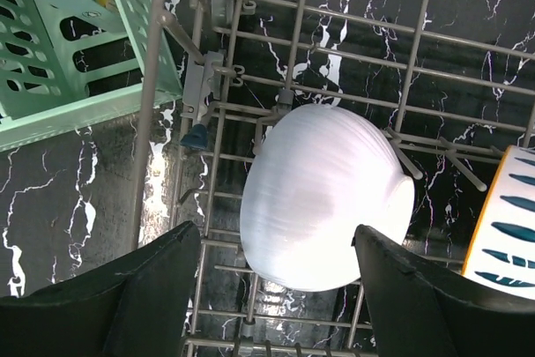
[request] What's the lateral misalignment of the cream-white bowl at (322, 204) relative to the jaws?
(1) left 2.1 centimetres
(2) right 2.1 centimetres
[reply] (2) right 2.1 centimetres
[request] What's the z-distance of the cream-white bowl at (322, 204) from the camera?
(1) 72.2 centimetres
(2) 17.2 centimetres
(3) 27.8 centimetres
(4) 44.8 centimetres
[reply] (2) 17.2 centimetres
